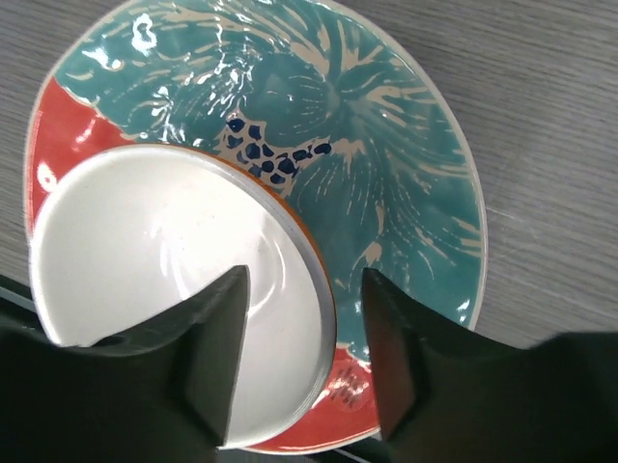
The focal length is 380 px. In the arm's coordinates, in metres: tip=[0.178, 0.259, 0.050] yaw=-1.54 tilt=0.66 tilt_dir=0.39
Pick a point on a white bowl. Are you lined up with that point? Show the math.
White bowl: at (147, 222)
Spot straight below the gripper: (318, 256)
Gap right in the image ≈ -0.067 m
Gap up in the image ≈ 0.018 m
Image right, in the arm's axes = (cos(yaw), sin(yaw)) = (cos(-1.54), sin(-1.54)) = (0.031, -1.000)
Image up, in the arm's axes = (-sin(yaw), cos(yaw)) = (1.000, 0.031)
Move = gap right * image right + gap up * image up = -0.067 * (0.031, -1.000) + 0.018 * (1.000, 0.031) = (0.016, 0.068) m
Target = tip + move = (0.178, 0.259) + (0.016, 0.068) = (0.194, 0.327) m
Length of the move = sqrt(0.016^2 + 0.068^2) = 0.070 m
Lined up (within 0.02 m)? 0.070 >= 0.02, so no
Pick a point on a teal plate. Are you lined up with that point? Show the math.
Teal plate: at (291, 89)
Spot straight below the gripper: (318, 256)
Gap right in the image ≈ -0.011 m
Gap up in the image ≈ 0.072 m
Image right, in the arm's axes = (cos(yaw), sin(yaw)) = (cos(-1.54), sin(-1.54)) = (0.031, -1.000)
Image up, in the arm's axes = (-sin(yaw), cos(yaw)) = (1.000, 0.031)
Move = gap right * image right + gap up * image up = -0.011 * (0.031, -1.000) + 0.072 * (1.000, 0.031) = (0.072, 0.013) m
Target = tip + move = (0.178, 0.259) + (0.072, 0.013) = (0.250, 0.272) m
Length of the move = sqrt(0.072^2 + 0.013^2) = 0.073 m
Lined up (within 0.02 m)? 0.073 >= 0.02, so no
